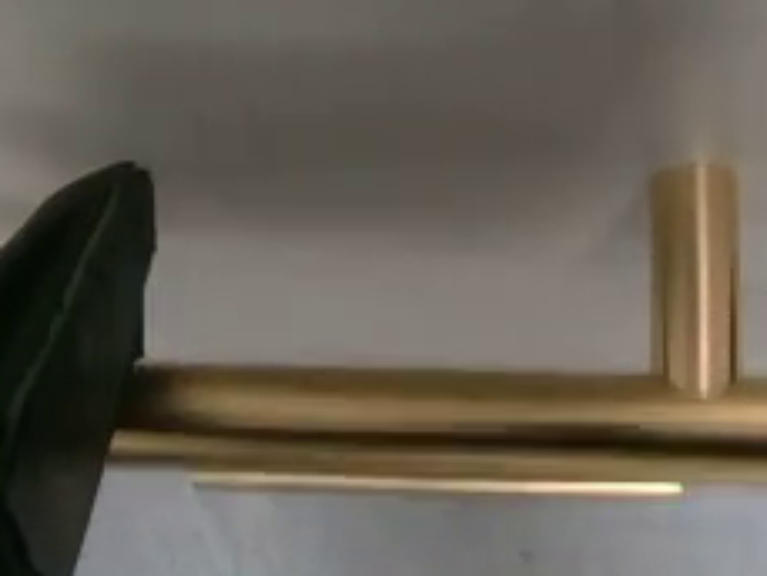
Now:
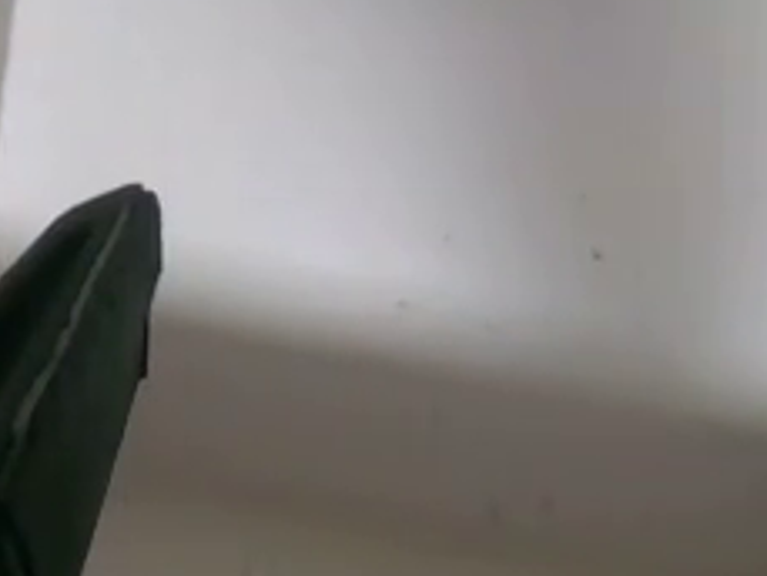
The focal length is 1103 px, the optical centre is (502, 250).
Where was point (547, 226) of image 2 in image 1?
out of view
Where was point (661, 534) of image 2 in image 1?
out of view
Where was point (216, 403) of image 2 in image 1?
out of view
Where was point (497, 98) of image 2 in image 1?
out of view
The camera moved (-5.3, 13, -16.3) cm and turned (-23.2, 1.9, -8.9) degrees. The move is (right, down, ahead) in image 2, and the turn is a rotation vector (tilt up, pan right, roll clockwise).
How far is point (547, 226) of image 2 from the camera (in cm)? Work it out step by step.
Same point in image 1: out of view, so can't triangulate
Depth by eye ≈ 35.3 cm
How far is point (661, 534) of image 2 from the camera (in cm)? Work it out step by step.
Same point in image 1: out of view, so can't triangulate
Depth by eye ≈ 37.4 cm
